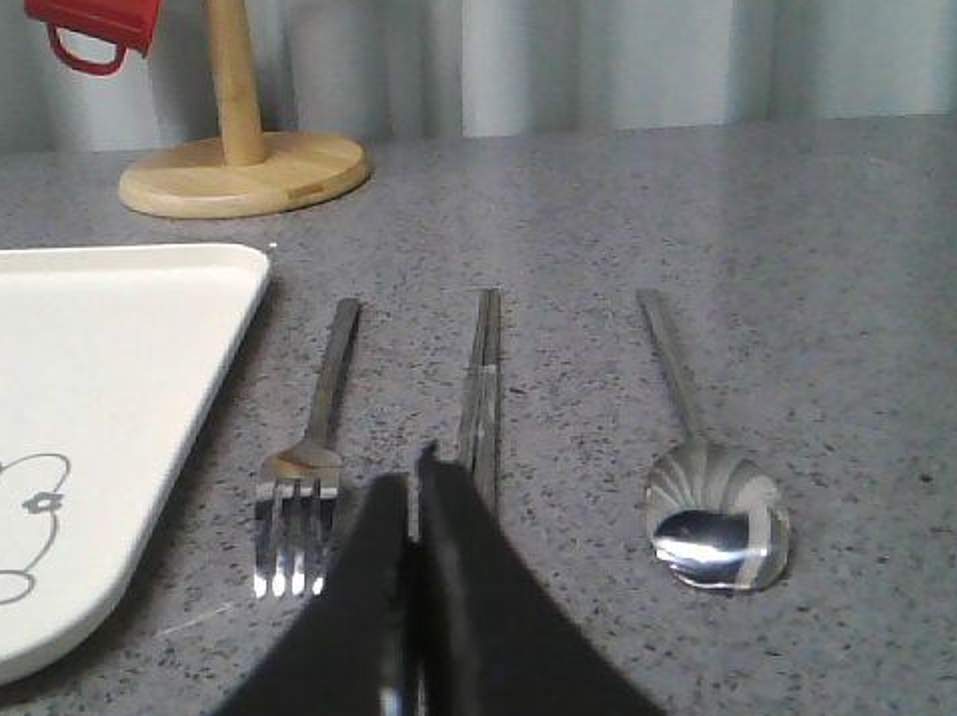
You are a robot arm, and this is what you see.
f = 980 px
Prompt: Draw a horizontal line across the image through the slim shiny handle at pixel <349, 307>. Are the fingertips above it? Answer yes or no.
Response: No.

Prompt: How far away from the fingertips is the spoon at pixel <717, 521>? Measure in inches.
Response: It's 6.7 in.

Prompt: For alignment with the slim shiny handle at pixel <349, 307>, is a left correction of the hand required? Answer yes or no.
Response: yes

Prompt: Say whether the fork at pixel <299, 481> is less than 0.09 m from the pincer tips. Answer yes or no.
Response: no

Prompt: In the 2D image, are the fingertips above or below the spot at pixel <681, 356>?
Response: The fingertips appear below the spot at pixel <681, 356> in the 2D image.

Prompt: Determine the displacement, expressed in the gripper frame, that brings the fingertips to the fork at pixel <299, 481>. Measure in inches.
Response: The fingertips will meet the fork at pixel <299, 481> after a gripper-frame move of 1.3 in to the left, 3.2 in down and 5.6 in forward.

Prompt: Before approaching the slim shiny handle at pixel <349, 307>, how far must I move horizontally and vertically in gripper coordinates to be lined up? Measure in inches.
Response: The gripper should go 1.1 in to the left and 3.5 in down.

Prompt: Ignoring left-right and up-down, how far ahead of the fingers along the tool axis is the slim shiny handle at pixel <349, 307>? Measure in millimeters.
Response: 288 mm in the pointing direction.

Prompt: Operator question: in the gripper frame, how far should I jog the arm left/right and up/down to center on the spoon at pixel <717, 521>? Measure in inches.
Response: In the gripper's frame, pointing the fingers straight at the spoon at pixel <717, 521> calls for a shift of 3.1 in to the right and 3.3 in down.

